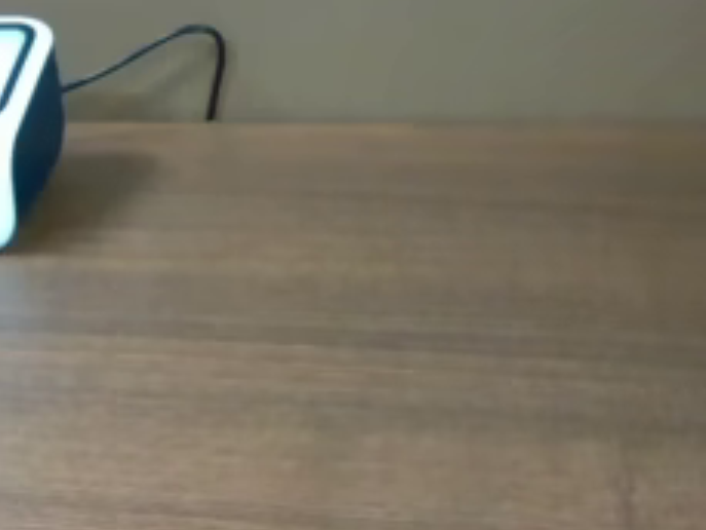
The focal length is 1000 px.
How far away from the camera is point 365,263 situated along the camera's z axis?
484mm

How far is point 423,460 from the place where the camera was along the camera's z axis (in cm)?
37.2

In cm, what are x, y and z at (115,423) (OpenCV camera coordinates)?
(-9.2, 6.1, 39.1)

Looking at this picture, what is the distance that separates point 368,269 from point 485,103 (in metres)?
0.19

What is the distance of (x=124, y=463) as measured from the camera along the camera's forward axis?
0.37 metres

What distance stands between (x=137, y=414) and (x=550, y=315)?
0.592 feet

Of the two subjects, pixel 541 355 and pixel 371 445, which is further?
pixel 541 355

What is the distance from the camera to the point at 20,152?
19.36 inches

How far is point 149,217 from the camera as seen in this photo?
527 millimetres

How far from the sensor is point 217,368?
419 millimetres

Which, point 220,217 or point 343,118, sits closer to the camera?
point 220,217

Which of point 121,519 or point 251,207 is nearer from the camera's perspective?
point 121,519

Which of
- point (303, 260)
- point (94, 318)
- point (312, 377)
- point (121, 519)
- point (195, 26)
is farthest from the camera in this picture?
point (195, 26)

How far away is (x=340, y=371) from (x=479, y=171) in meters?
0.19

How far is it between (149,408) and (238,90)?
28.4cm

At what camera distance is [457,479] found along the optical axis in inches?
14.30

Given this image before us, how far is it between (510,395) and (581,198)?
0.17 metres

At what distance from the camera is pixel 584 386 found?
40.4 cm

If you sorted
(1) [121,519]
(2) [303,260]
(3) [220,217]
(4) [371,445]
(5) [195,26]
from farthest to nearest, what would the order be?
1. (5) [195,26]
2. (3) [220,217]
3. (2) [303,260]
4. (4) [371,445]
5. (1) [121,519]

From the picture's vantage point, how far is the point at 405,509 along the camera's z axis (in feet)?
1.16

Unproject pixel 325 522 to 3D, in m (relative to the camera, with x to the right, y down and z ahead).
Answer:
(-0.010, 0.085, 0.347)

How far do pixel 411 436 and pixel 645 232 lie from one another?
18.7cm

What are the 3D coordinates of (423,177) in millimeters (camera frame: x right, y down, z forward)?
(39, -49, 557)
